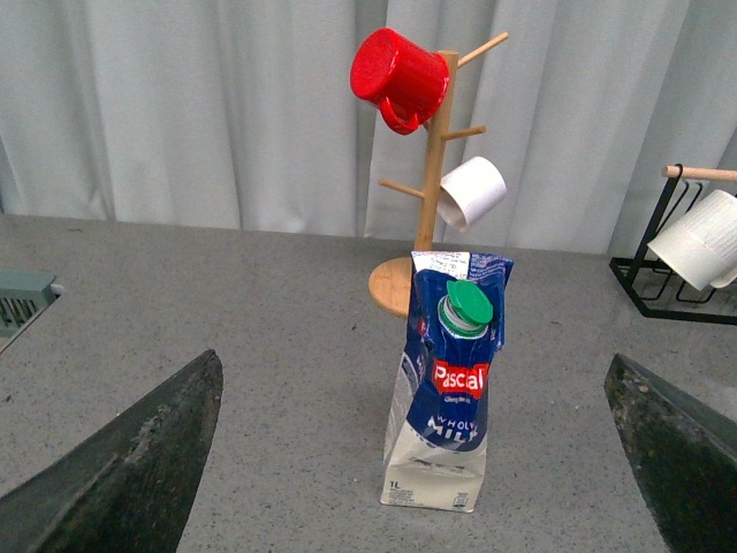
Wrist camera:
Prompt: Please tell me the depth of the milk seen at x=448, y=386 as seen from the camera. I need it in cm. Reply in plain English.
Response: Somewhere near 26.6 cm.

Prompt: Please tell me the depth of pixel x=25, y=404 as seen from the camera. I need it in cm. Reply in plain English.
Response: Somewhere near 42.4 cm.

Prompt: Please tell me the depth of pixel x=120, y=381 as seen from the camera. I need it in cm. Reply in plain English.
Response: Somewhere near 45.4 cm.

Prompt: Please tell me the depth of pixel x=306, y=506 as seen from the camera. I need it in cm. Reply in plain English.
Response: Somewhere near 35.9 cm.

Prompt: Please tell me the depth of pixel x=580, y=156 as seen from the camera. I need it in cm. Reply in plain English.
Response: Somewhere near 64.8 cm.

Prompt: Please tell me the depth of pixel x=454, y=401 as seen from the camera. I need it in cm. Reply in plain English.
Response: Somewhere near 26.8 cm.

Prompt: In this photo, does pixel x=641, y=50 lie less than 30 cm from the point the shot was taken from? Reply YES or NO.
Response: NO

